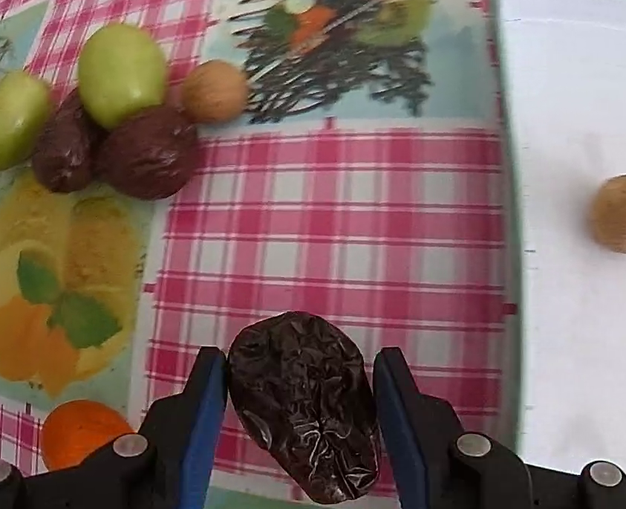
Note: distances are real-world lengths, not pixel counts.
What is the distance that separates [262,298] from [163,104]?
3.35 inches

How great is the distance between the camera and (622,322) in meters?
0.12

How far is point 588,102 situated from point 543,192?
42 mm

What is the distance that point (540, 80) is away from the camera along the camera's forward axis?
14.2 centimetres

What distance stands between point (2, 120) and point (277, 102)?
0.13 meters

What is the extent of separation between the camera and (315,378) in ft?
0.34

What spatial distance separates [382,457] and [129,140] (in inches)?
5.12

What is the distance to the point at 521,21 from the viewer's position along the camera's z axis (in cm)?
14.8

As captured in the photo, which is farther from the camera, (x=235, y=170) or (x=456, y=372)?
(x=235, y=170)

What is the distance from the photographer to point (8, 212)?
18.8cm

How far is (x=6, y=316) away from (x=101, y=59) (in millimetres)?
122

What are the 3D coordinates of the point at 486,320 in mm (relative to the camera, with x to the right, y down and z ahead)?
(53, 20, 132)

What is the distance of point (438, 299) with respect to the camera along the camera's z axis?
0.449ft

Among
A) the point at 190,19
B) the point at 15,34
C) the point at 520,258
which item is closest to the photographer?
the point at 520,258

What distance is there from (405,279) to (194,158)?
0.08 meters

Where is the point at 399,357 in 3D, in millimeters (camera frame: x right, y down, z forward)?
(21, 24, 106)

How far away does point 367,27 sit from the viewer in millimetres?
166

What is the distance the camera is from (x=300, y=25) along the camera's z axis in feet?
0.57

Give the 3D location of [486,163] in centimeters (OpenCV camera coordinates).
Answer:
(5.8, -3.0, 14.3)

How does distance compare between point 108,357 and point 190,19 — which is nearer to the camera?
point 108,357

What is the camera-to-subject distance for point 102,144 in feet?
0.52

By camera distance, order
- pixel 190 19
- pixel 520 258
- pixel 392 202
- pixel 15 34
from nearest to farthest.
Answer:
pixel 520 258
pixel 392 202
pixel 190 19
pixel 15 34

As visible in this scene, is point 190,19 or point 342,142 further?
point 190,19
